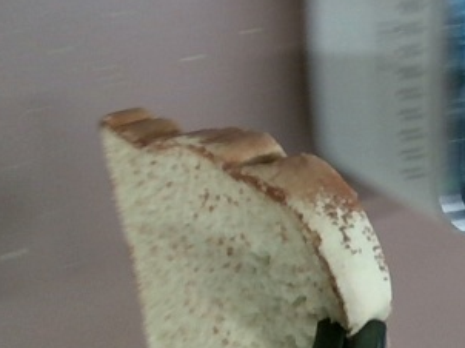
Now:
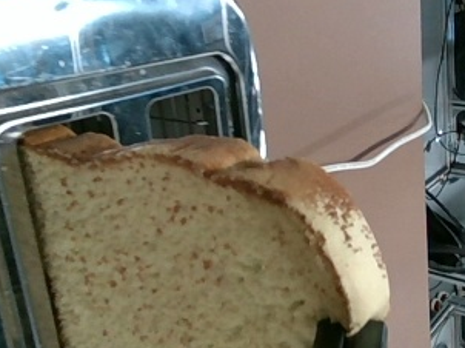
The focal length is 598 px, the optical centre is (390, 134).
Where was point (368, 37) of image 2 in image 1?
out of view
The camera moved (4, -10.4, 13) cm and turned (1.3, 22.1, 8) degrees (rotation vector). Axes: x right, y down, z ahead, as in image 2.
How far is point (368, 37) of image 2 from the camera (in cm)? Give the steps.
Match in image 1: out of view, so can't triangulate
Estimated depth ~ 68.2 cm
